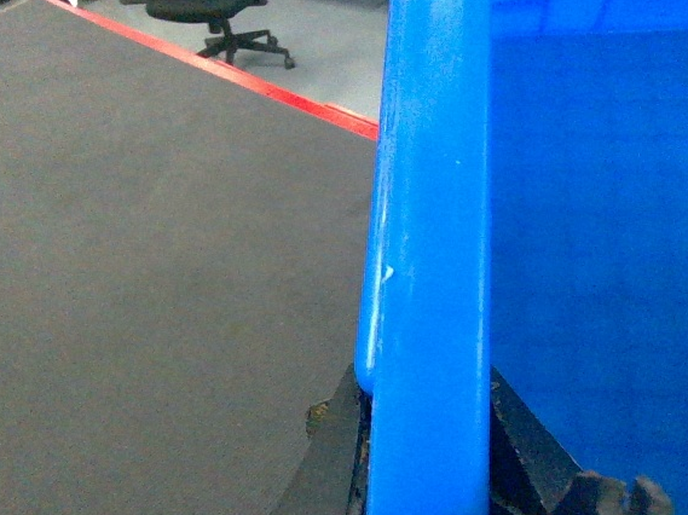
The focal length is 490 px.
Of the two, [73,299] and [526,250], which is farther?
[73,299]

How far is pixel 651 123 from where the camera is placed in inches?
9.24

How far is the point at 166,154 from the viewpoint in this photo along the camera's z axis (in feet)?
2.19

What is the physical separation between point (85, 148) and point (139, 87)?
16.7 centimetres

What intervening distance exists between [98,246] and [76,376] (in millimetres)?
179

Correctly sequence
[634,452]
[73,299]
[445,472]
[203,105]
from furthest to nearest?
[203,105]
[73,299]
[634,452]
[445,472]

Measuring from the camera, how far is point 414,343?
0.227ft

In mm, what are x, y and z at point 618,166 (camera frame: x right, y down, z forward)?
(133, -45, 232)

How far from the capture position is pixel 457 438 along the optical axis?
6.5 cm

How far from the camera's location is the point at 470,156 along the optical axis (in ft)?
0.24

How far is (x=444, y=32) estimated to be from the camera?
83 millimetres

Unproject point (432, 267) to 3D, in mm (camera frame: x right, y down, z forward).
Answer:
(13, 2, 71)

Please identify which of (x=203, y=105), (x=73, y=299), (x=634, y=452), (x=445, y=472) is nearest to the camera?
(x=445, y=472)

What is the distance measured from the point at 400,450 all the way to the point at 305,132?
61.4 centimetres

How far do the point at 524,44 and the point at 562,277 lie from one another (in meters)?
0.13

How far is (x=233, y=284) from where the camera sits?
46.1cm

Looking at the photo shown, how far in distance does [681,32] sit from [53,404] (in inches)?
18.87

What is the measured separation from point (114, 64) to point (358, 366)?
3.212ft

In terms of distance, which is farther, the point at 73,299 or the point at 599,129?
the point at 73,299

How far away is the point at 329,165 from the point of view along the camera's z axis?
0.59 metres

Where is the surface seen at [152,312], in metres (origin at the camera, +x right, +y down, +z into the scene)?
(-0.170, 0.049, 0.448)

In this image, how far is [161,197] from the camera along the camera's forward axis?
592 millimetres

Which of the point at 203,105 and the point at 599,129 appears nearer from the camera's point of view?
the point at 599,129
